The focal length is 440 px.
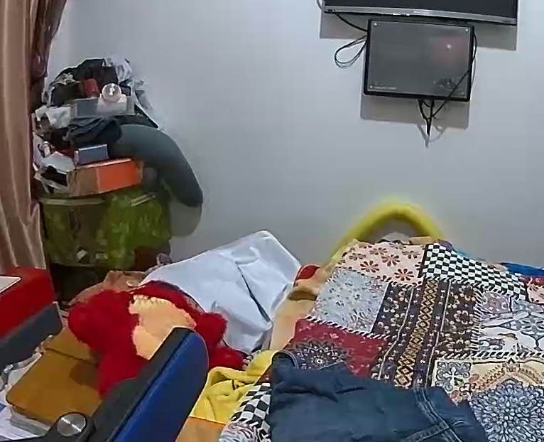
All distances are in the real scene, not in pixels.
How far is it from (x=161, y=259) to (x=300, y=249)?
622 mm

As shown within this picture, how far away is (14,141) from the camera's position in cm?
155.1

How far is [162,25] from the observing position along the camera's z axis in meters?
1.820

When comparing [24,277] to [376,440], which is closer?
[376,440]

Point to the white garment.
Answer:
[236, 284]

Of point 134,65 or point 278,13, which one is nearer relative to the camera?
point 278,13

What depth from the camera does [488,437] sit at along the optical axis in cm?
42.8

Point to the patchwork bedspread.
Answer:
(537,361)

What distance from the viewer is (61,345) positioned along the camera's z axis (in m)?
0.792

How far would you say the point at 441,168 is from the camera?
5.279 feet

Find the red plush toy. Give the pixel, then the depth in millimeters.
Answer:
[138,327], 695 millimeters

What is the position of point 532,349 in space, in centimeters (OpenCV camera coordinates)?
(38.6, 20.4, 55.7)

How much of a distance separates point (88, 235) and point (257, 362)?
1.156 m

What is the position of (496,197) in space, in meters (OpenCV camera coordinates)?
(0.883, -0.094, 1.566)

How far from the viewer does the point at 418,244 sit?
38.74 inches

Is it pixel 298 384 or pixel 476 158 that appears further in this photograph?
pixel 476 158

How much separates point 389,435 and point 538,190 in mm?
1476

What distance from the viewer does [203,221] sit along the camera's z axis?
6.502 feet

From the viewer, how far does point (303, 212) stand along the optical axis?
6.009 ft

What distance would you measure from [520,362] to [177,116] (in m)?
1.706
